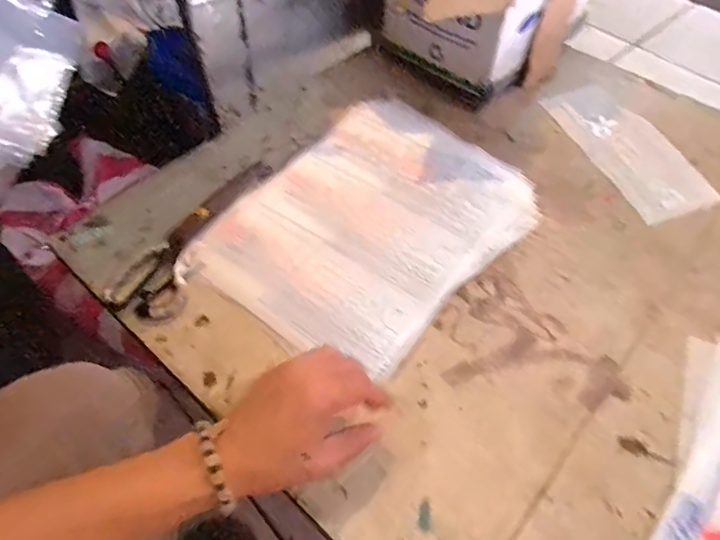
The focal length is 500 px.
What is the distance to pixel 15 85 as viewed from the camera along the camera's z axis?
709 mm

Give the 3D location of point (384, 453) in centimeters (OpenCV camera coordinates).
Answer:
(2.1, 15.9, 43.4)

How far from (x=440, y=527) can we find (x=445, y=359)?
0.152 metres

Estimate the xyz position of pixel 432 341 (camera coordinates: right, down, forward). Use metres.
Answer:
(0.073, 0.072, 0.503)

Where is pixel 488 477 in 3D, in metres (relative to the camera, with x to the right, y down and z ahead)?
(0.111, 0.179, 0.431)

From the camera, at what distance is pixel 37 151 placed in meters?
0.776

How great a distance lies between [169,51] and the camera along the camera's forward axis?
120.6 cm

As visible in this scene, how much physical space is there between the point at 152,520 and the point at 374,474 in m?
0.178

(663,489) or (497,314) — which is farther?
(497,314)

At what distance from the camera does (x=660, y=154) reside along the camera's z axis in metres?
0.669

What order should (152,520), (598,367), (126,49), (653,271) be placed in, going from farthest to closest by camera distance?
(126,49), (653,271), (598,367), (152,520)

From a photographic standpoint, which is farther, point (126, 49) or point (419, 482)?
point (126, 49)

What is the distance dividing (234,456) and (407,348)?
20.7 centimetres

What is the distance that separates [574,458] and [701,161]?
1.491 feet

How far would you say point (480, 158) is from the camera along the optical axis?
0.655 m

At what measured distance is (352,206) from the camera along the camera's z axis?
23.61 inches

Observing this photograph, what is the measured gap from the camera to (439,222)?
59.8cm

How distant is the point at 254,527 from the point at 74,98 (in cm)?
98.5

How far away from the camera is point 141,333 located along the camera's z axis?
0.486 metres

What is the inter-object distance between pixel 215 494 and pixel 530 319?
356mm

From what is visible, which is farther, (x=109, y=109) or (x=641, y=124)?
(x=109, y=109)

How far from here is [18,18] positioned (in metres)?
0.713

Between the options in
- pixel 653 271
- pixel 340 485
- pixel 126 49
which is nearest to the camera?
pixel 340 485
